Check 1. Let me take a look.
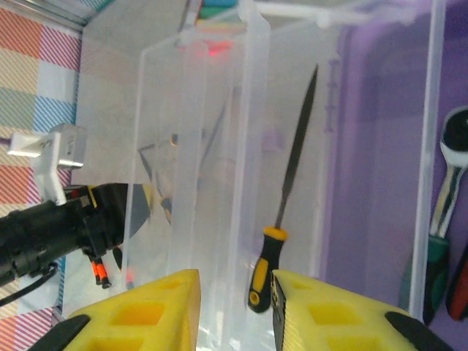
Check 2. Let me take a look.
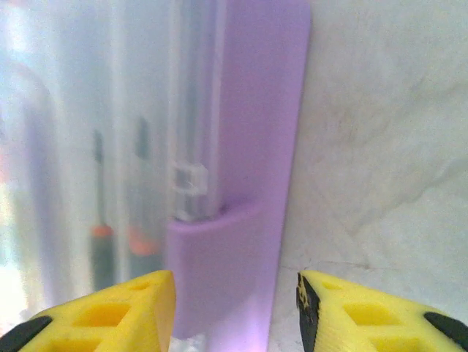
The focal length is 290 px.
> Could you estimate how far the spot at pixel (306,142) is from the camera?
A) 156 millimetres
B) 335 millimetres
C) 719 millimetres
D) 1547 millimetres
A)
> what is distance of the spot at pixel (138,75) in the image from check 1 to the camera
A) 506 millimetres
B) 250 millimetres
A)
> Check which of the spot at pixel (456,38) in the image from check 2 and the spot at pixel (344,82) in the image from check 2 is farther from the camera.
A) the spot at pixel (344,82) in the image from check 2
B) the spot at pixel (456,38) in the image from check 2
A)
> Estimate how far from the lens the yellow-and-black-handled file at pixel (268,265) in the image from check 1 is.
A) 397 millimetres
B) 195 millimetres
B)
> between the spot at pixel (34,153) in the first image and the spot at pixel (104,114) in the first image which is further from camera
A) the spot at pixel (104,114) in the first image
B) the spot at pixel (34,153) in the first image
A)
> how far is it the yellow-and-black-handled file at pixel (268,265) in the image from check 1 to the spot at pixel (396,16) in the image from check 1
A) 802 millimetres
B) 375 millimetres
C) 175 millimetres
C)
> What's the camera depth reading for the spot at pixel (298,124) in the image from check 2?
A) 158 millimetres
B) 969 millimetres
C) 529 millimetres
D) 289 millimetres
A)
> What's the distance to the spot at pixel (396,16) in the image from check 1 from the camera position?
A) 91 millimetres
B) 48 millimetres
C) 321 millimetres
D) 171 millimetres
D)
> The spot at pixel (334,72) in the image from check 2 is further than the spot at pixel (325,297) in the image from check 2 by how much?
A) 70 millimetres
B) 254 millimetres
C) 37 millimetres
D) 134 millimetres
A)
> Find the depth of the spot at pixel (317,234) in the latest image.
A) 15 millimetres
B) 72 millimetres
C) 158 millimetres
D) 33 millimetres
C)
